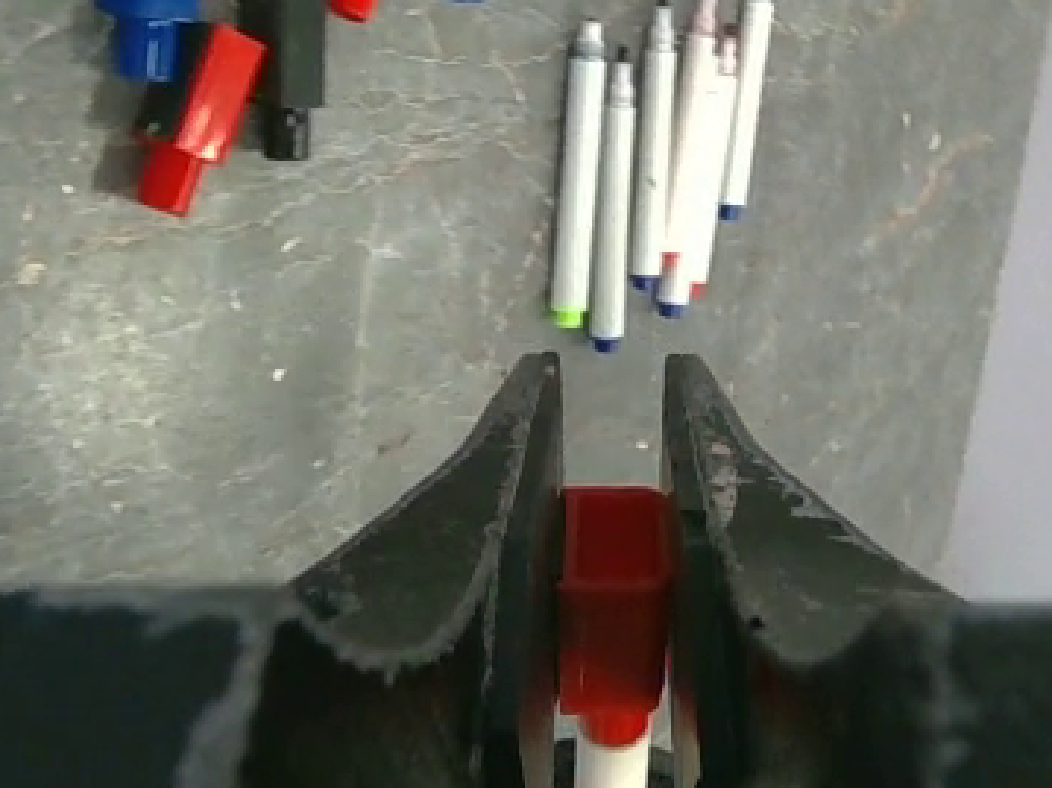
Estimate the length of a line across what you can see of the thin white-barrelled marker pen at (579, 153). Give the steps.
Physical size ≈ 8.2 cm
Edges: (566, 327), (589, 23)
Size in pixels = √((589 − 566)² + (327 − 23)²) = 305 px
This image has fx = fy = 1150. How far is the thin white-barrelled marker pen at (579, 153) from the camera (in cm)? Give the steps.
Distance = focal length × physical size / size in pixels = 1150 × 8.2 / 305 = 30.9 cm
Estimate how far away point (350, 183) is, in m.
0.244
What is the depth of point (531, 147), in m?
0.296
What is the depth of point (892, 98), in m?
0.509
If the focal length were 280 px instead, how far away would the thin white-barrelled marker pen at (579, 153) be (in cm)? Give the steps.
Distance = focal length × physical size / size in pixels = 280 × 8.2 / 305 = 7.5 cm
